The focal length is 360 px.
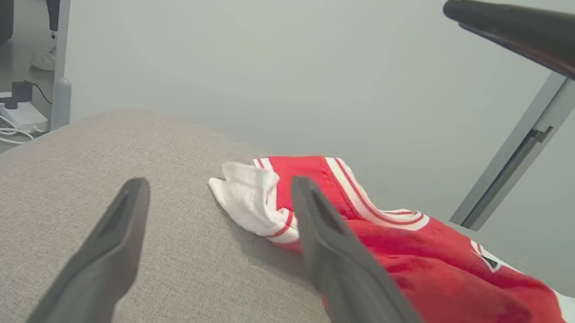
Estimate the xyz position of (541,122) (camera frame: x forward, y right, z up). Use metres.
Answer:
(0.752, 0.473, 0.076)

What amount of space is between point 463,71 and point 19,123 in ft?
3.836

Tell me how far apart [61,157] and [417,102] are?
25.09 inches

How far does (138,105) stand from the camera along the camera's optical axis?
0.801 meters

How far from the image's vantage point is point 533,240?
852 millimetres

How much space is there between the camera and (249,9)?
0.693 metres

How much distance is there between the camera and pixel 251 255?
308 millimetres

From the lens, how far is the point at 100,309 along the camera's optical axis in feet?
0.220

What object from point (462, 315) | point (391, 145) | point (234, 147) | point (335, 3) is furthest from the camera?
point (391, 145)

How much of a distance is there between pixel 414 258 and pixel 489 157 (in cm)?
60.6

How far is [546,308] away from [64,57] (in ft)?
3.042

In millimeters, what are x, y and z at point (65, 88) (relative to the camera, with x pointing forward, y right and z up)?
(806, -545, 178)

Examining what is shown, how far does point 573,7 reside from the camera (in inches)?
25.92

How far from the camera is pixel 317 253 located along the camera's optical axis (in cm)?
8.4

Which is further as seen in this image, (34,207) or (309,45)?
(309,45)

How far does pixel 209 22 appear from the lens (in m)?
0.709

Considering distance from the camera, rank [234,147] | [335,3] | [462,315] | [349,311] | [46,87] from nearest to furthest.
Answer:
1. [349,311]
2. [462,315]
3. [234,147]
4. [335,3]
5. [46,87]

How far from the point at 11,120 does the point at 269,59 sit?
0.846 m

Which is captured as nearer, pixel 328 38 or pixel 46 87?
pixel 328 38

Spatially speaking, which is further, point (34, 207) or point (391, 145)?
point (391, 145)

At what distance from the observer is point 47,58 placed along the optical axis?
1466 millimetres

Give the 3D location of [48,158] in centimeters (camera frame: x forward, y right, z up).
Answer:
(33.8, -24.6, 0.1)

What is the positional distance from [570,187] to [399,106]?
371mm
